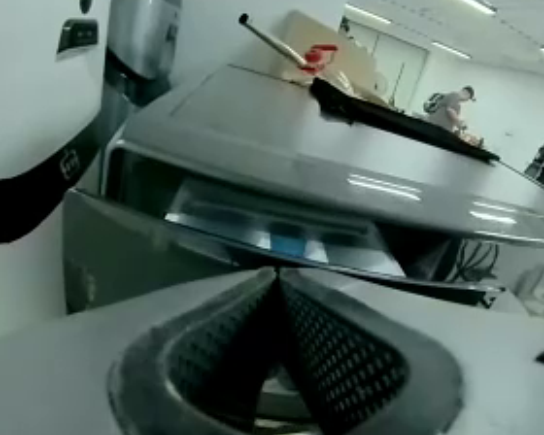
farther item, the spot at (177, 206) vs the spot at (319, 127):
spot at (319, 127)
farther item, the spot at (486, 259) vs the spot at (168, 267):
spot at (486, 259)
farther item, the spot at (181, 212) vs the spot at (265, 59):
spot at (265, 59)
range to the spot at (20, 22) (inches):
9.1
dist the spot at (486, 259) to the spot at (265, 59) (inches):
58.2
distance the spot at (168, 267) to the spot at (181, 212) (inches):
1.8
